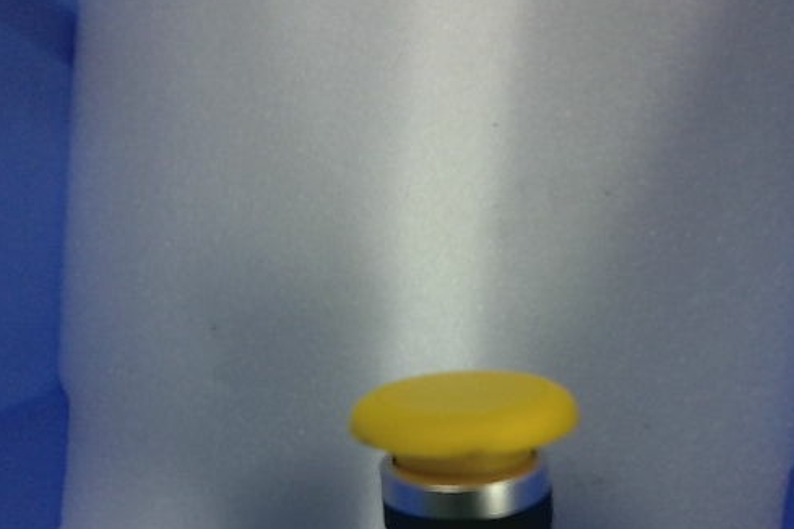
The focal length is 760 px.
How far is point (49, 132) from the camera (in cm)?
15.8
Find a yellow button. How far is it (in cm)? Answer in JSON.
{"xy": [473, 422], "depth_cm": 13.4}
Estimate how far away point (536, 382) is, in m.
0.156
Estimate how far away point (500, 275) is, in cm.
17.6
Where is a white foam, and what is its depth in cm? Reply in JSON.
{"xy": [358, 176], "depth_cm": 17.3}
